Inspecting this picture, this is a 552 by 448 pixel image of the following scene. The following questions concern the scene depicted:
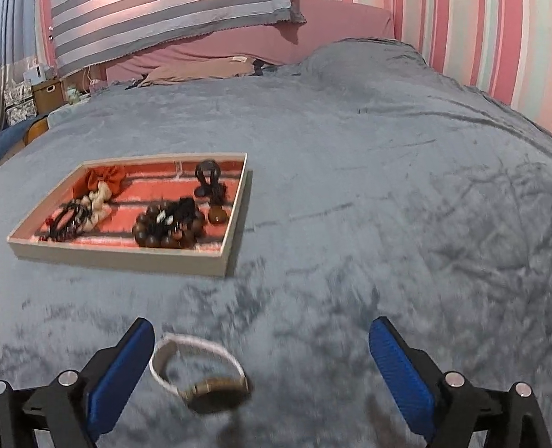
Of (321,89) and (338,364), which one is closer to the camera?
(338,364)

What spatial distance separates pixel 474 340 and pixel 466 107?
1.709 feet

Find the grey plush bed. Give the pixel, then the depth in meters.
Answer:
(396, 182), 0.402 meters

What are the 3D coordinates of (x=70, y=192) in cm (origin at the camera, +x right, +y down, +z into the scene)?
(-37.1, -6.5, 41.3)

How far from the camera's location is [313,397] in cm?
18.3

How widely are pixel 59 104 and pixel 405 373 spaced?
2.55 m

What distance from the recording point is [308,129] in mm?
646

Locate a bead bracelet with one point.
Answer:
(163, 230)

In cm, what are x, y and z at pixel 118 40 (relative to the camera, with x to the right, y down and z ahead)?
(-101.2, -125.6, 136.8)

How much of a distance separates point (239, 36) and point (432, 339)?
186.4cm

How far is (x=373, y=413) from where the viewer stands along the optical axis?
17.1cm

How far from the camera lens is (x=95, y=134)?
70.1 centimetres

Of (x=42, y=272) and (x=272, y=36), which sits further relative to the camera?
(x=272, y=36)

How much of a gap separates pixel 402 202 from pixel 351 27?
1.73 m

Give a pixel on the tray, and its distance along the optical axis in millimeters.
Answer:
(122, 257), 264 millimeters

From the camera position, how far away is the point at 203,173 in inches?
16.07

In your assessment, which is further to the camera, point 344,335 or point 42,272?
point 42,272

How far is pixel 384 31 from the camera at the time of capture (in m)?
1.49

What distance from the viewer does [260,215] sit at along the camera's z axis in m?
0.37

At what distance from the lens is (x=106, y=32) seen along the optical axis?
1312 mm

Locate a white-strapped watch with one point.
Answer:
[201,376]
